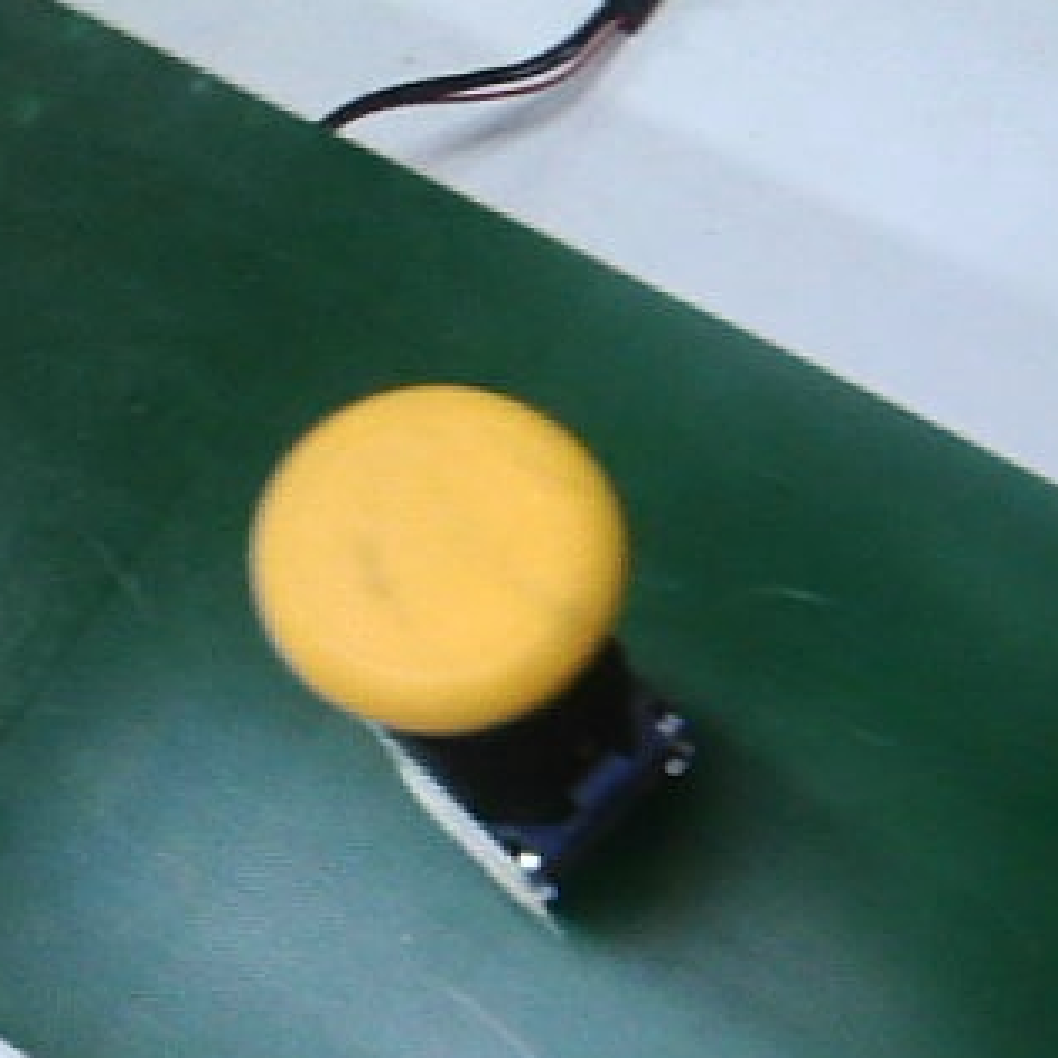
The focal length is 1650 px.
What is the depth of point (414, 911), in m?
0.23
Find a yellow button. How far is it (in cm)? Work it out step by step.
Pixel: (434, 532)
Endpoints: (250, 560), (626, 560)
Size in the image = 626 - 250 = 376 px
Actual size: about 3.4 cm
Distance from the camera = focal length * actual size / size in the image = 1650 * 3.4 / 376 = 14.9 cm
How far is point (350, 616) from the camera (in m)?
0.15
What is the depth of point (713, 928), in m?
0.23
